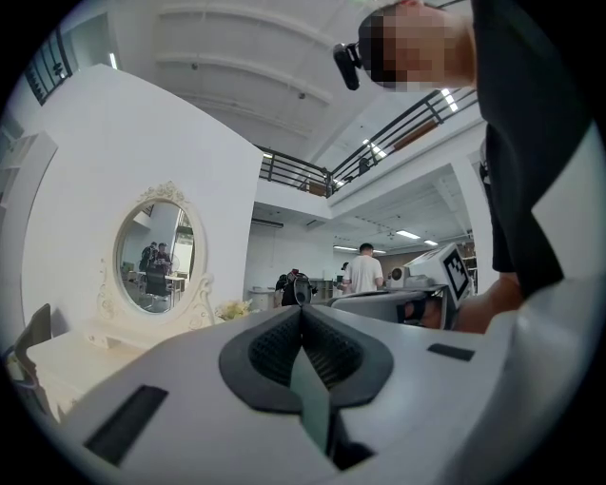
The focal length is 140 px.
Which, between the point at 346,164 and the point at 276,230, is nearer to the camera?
the point at 346,164

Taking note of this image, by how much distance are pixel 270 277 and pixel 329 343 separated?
3.778m

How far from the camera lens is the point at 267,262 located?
3.691 m

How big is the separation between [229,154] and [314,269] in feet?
12.488

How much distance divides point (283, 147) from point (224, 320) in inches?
183.33

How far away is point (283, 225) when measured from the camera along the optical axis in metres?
3.823

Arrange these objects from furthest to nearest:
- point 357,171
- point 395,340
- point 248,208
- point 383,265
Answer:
point 383,265 > point 357,171 > point 248,208 > point 395,340

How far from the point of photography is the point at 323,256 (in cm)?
445.7

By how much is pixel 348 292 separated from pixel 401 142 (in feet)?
9.058

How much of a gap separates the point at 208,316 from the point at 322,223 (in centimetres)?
345.6

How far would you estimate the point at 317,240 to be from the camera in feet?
14.648

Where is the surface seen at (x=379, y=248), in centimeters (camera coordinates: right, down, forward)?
(296.2, 24.7, 519.3)

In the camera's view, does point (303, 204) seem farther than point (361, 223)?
No

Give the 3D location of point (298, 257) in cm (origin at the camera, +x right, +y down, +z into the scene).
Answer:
(-13.7, 42.5, 408.6)

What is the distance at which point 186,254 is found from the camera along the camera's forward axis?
0.598 m

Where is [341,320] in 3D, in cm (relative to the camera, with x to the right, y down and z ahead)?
(2.4, 4.9, 8.3)

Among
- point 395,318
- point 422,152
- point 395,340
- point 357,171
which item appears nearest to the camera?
point 395,340

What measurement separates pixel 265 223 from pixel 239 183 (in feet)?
9.579

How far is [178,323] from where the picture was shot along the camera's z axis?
496mm

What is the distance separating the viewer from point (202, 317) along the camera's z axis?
557mm

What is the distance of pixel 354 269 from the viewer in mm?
1864

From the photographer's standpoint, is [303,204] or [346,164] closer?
[303,204]

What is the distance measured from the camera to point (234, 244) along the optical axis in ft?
2.400
